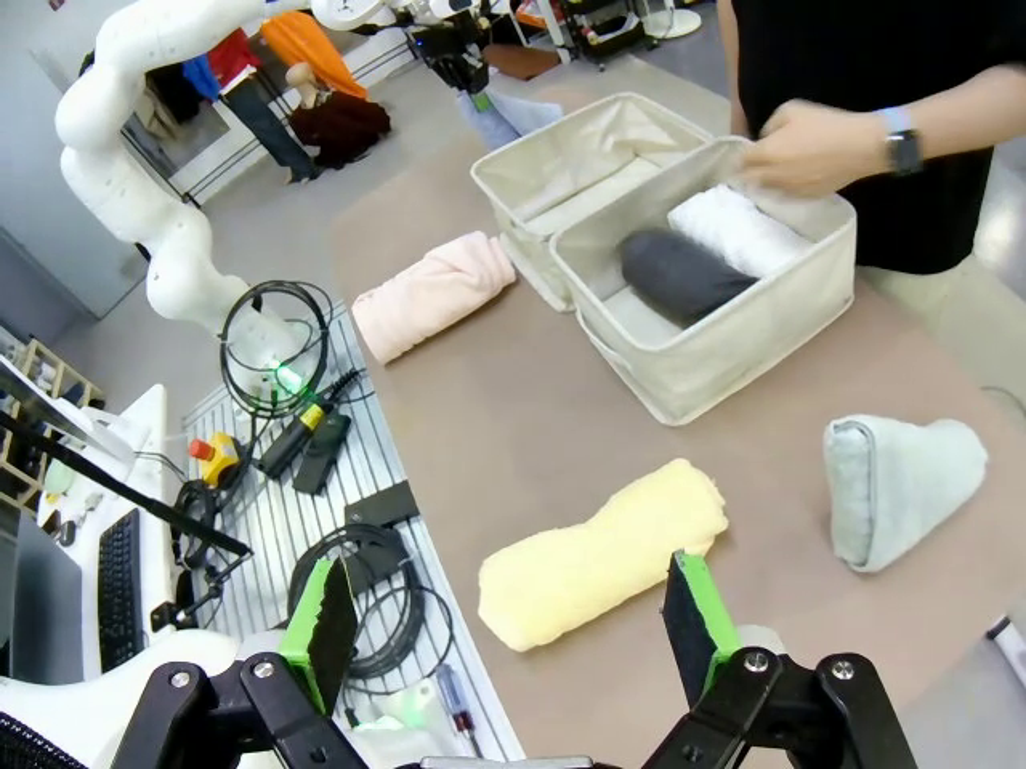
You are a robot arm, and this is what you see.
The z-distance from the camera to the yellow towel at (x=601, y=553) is 48.9cm.
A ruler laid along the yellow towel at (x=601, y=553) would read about 24.1cm.
